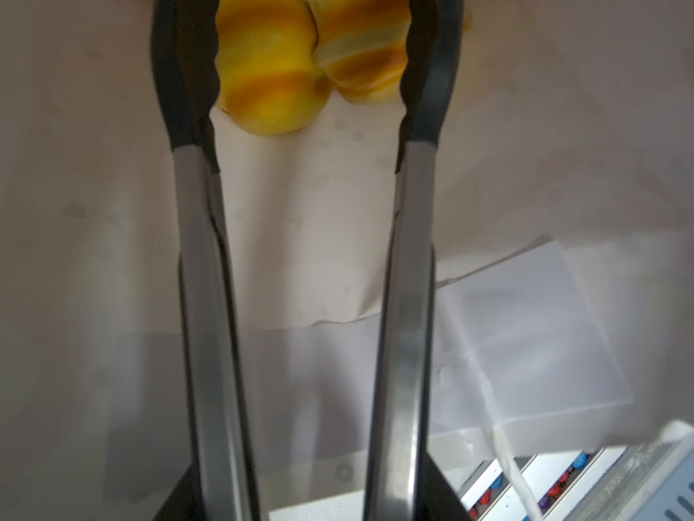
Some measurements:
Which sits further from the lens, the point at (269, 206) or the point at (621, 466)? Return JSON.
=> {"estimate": "point at (621, 466)"}
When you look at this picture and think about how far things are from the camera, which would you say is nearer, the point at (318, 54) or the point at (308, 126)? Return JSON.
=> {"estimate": "point at (318, 54)"}
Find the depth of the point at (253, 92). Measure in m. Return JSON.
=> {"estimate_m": 0.176}
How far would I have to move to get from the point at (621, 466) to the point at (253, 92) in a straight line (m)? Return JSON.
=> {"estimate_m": 0.305}
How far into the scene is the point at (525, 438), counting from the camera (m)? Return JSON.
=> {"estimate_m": 0.244}
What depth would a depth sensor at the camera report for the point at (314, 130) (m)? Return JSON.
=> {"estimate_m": 0.214}
